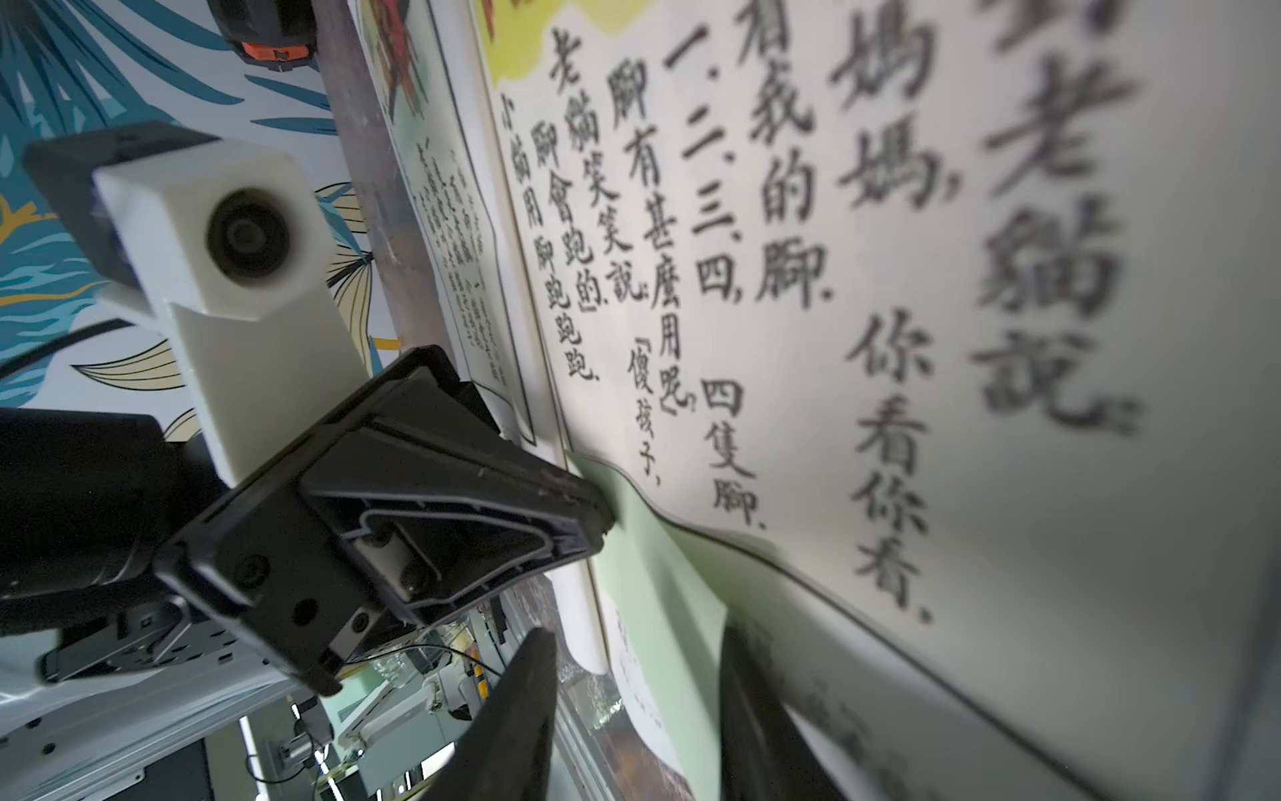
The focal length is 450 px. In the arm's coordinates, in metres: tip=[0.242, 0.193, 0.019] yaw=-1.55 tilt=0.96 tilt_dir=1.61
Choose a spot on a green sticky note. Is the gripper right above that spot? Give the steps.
Green sticky note: at (644, 554)
Where the gripper would land: (683, 615)
Error right in the image ≈ -0.016 m
Error up in the image ≈ 0.004 m
Image right, in the arm's axes = (cos(yaw), sin(yaw)) = (cos(-1.55), sin(-1.55)) = (0.021, -1.000)
Image up, in the arm's axes = (-sin(yaw), cos(yaw)) = (1.000, 0.021)
Move = error right × image right + error up × image up = -0.016 × (0.021, -1.000) + 0.004 × (1.000, 0.021) = (0.004, 0.016) m
Target = tip + move = (0.242, 0.193) + (0.004, 0.016) = (0.246, 0.209) m
Distance to move = √(0.004² + 0.016²) = 0.016 m
Lined up (within 0.02 m)? 0.016 < 0.02, so yes
